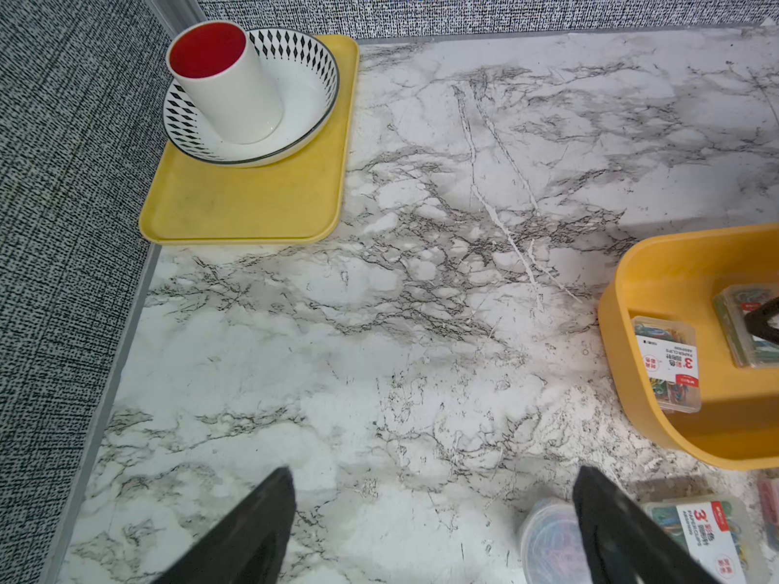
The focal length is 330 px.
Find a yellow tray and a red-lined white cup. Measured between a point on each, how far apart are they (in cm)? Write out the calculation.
Yellow tray: at (274, 203), depth ≈ 36.1 cm
Red-lined white cup: at (212, 59), depth ≈ 33.6 cm
Gap in the image plane ≈ 14.3 cm
Depth gap = 36.1 - 33.6 = 2.5 cm
Distance = √(gap in the image plane² + depth gap²) = √(14.3² + 2.5²) = 14.5 cm
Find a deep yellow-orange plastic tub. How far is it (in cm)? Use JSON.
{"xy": [777, 416], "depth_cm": 27.3}
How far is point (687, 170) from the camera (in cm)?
35.9
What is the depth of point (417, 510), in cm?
26.1
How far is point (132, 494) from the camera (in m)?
0.272
